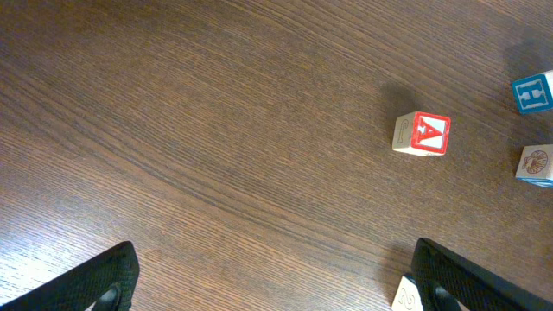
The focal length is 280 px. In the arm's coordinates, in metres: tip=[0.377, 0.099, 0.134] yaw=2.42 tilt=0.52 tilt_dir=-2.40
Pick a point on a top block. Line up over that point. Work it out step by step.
Top block: at (530, 87)
Where the gripper would land: (265, 205)
Error right in the picture ≈ 0.228 m
Error up in the picture ≈ 0.102 m
Picture right, in the arm's axes = (cos(yaw), sin(yaw)) = (cos(2.42), sin(2.42)) = (-0.751, 0.661)
Picture up, in the arm's axes = (-sin(yaw), cos(yaw)) = (-0.661, -0.751)
Move = error right × picture right + error up × picture up = 0.228 × (-0.751, 0.661) + 0.102 × (-0.661, -0.751) = (-0.239, 0.074) m
Target = tip + move = (0.377, 0.099) + (-0.239, 0.074) = (0.138, 0.173) m
Length of the move = √((-0.239)² + 0.074²) = 0.250 m
Lined up already (within 0.02 m)? 0.250 ≥ 0.02, so no
